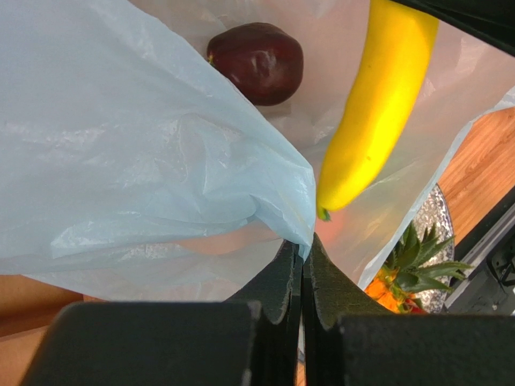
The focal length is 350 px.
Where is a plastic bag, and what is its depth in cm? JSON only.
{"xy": [117, 145], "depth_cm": 17.4}
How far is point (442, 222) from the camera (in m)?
0.45
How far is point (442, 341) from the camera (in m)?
0.03
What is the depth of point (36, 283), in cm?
27.1
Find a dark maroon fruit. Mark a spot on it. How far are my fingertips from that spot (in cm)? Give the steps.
Where the fingertips would meet: at (303, 240), depth ≈ 14.9 cm
Dark maroon fruit: at (256, 61), depth ≈ 29.8 cm
Ahead = object depth - fingertip depth = 29.8 - 14.9 = 14.9 cm
Right of the fingertips ≈ -4.1 cm
Down from the fingertips ≈ -13.4 cm
Straight-line distance = √(ahead² + right² + down²) = √(14.9² + (-4.1)² + (-13.4)²) = 20.5 cm
